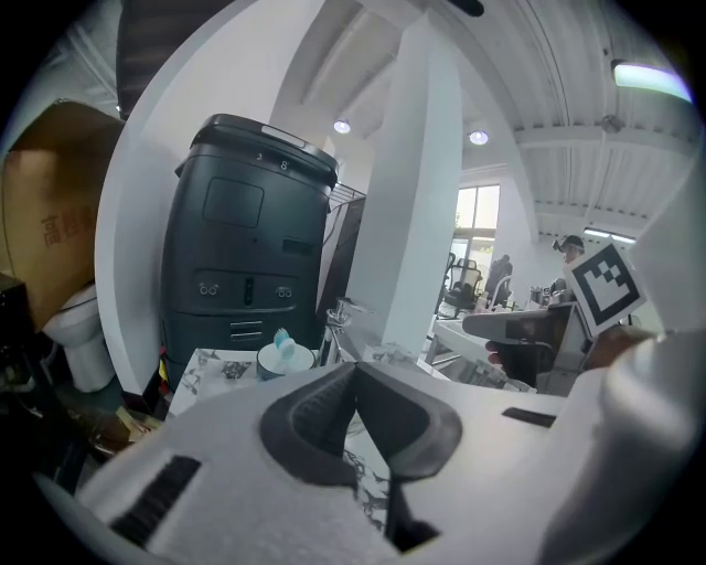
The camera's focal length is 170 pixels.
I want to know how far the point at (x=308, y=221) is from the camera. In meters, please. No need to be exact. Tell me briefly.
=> From the lens, the point at (x=308, y=221) is about 0.55 m away.
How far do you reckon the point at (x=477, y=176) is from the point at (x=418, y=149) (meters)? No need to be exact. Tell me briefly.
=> The distance separating the point at (x=477, y=176) and the point at (x=418, y=149) is roughly 6.14 m.
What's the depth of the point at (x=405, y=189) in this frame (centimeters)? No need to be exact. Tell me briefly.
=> The estimated depth of the point at (x=405, y=189) from the camera is 40 cm.
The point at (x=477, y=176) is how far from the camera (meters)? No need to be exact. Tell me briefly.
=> From where the picture was taken, the point at (x=477, y=176) is about 4.09 m away.
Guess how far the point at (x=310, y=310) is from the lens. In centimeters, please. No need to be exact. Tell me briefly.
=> From the viewpoint of this photo, the point at (x=310, y=310) is 66 cm away.
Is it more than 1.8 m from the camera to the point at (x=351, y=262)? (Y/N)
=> N.
